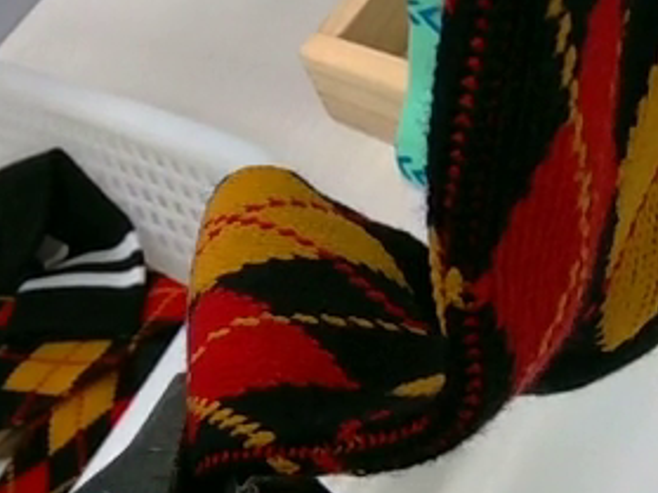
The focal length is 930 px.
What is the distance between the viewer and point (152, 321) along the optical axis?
1.350ft

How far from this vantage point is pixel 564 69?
76mm

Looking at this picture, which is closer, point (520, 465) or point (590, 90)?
point (590, 90)

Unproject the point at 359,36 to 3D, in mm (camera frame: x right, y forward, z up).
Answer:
(14, 461, 103)

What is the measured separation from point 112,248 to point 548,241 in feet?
1.239

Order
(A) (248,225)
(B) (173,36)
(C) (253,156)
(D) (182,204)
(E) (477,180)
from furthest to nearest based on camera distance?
(B) (173,36)
(D) (182,204)
(C) (253,156)
(A) (248,225)
(E) (477,180)

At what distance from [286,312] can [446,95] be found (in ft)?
0.183

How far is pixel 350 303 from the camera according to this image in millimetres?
127

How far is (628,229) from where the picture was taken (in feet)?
0.373

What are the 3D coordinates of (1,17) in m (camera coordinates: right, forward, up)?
(-0.260, 0.713, 0.181)

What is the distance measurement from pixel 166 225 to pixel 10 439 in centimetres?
12.2

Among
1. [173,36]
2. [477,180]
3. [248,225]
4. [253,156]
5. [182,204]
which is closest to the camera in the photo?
[477,180]

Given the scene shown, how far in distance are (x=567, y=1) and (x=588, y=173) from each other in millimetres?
19

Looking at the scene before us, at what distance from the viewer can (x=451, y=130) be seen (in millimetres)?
74

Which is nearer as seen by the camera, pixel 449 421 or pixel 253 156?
pixel 449 421

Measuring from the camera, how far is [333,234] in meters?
0.144

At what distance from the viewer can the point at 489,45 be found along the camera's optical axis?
7.0 cm

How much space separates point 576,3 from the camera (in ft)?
0.240

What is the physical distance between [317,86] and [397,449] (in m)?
0.389

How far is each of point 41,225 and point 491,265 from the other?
386mm

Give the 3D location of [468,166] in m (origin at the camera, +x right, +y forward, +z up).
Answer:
(0.011, 0.075, 0.006)

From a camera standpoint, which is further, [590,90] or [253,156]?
[253,156]

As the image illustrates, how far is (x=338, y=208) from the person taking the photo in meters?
0.155
